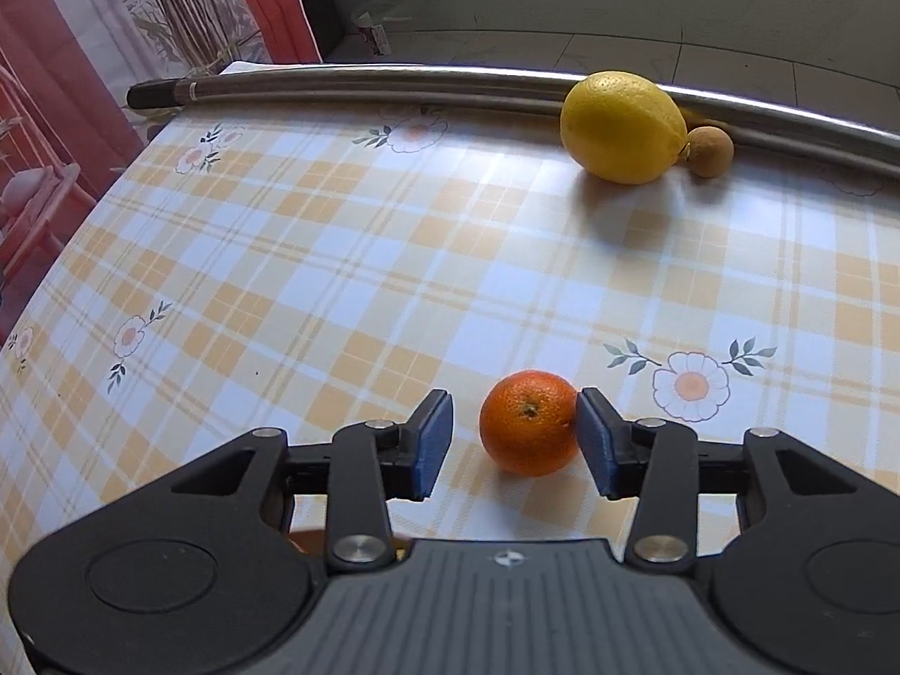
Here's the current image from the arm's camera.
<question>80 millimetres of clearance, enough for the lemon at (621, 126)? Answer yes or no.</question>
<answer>yes</answer>
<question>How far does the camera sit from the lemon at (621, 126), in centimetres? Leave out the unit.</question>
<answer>22.8</answer>
